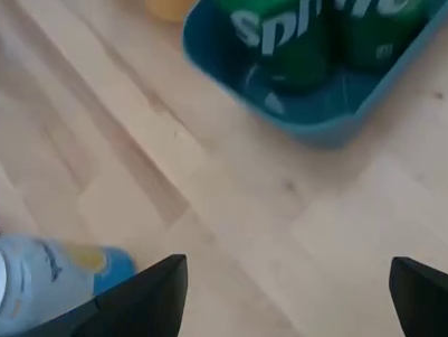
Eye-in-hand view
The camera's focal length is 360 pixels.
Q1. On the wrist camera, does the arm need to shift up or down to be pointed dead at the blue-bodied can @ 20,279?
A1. down

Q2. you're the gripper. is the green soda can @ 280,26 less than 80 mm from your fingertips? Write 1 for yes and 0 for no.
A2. 0

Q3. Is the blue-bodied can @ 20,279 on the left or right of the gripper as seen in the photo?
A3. left

